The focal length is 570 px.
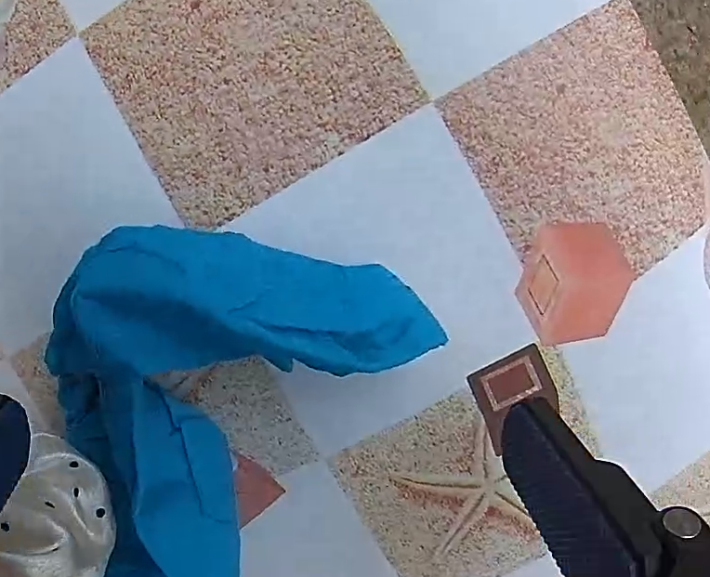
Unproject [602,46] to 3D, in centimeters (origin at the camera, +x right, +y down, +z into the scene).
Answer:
(6.5, -5.8, 12.6)

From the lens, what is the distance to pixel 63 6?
0.399 feet

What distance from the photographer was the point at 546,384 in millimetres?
141

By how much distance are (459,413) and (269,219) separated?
2.67 inches

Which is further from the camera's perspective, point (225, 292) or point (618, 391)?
point (618, 391)

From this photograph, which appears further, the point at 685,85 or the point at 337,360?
the point at 685,85

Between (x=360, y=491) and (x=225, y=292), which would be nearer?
(x=225, y=292)

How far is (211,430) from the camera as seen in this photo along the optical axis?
0.14m

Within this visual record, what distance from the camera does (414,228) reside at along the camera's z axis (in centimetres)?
13.4

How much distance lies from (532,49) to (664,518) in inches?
4.16

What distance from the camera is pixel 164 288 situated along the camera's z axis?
0.10 m

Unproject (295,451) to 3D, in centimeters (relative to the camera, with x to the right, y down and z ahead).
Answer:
(-1.5, 4.2, 14.4)

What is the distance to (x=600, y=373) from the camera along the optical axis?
0.14 metres

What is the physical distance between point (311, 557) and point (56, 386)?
0.09m

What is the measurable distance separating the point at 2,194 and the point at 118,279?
0.196 feet

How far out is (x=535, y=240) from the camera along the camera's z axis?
134 millimetres

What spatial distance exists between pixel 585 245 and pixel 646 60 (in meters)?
0.05

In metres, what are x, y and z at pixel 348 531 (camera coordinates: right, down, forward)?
(0.000, 0.067, 0.149)

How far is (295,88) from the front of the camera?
0.419 ft

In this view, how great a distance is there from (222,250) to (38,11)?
87mm

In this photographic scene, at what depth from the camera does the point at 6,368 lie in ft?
0.46
